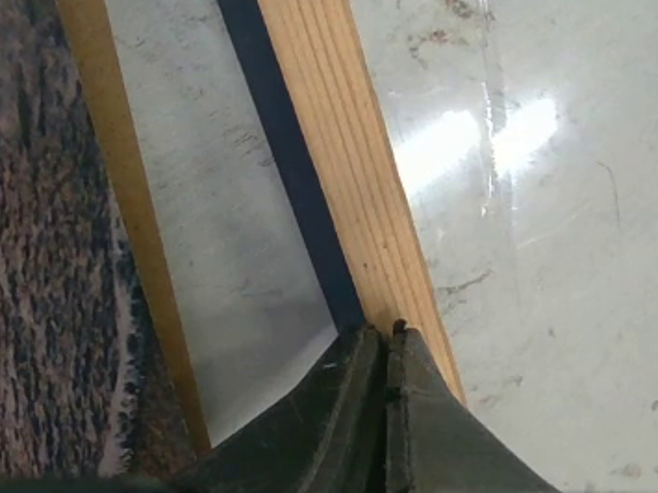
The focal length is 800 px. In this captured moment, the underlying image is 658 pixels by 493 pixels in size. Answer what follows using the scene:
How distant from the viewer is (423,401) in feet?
0.333

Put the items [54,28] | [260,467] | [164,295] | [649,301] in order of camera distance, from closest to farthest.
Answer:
1. [260,467]
2. [54,28]
3. [164,295]
4. [649,301]

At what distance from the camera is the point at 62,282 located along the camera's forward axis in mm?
134

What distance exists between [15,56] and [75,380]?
2.09 inches

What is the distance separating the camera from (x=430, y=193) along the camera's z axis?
169 mm

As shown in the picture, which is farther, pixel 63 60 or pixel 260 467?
pixel 63 60

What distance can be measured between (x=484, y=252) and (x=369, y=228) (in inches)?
1.79

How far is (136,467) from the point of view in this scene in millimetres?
147

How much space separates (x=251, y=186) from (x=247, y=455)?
73 mm

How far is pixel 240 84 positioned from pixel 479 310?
76 mm

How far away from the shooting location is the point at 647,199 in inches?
7.84

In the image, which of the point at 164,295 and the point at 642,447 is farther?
the point at 642,447

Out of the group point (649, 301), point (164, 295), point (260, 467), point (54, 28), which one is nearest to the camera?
point (260, 467)

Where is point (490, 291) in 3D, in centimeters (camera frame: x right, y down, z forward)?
(3.8, 1.1, 18.3)

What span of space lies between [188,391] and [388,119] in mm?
65

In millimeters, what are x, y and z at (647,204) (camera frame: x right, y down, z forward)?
(82, -11, 200)

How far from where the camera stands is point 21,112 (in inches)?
4.93

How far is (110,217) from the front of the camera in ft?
0.438

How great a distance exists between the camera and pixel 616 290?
20.2 cm

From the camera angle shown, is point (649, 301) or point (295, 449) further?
point (649, 301)

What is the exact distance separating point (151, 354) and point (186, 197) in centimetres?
2.8

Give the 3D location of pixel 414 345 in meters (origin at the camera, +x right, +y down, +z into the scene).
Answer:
(0.014, 0.016, 0.127)

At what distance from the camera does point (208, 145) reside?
14.6 cm
